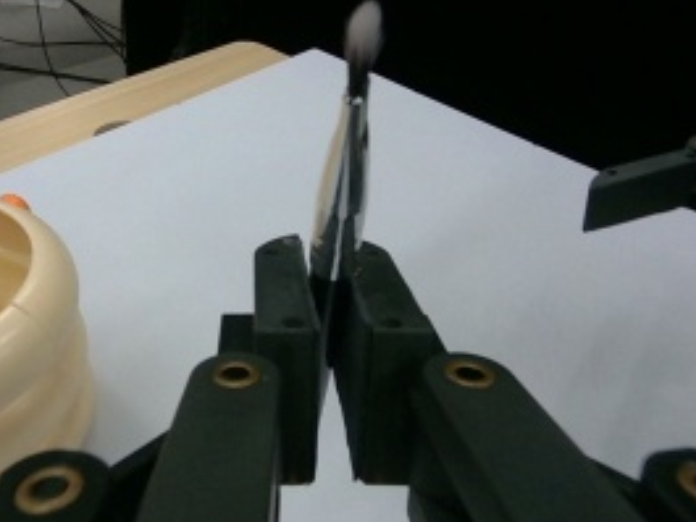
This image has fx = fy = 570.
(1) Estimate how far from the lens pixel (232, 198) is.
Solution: Depth: 39.5 cm.
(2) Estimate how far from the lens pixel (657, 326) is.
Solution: Depth: 38.0 cm.
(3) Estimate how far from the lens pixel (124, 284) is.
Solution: Depth: 31.3 cm.
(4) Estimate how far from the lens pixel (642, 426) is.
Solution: Depth: 32.2 cm.
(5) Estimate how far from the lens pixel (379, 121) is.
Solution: Depth: 50.8 cm.
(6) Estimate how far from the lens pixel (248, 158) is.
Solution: Depth: 43.3 cm.
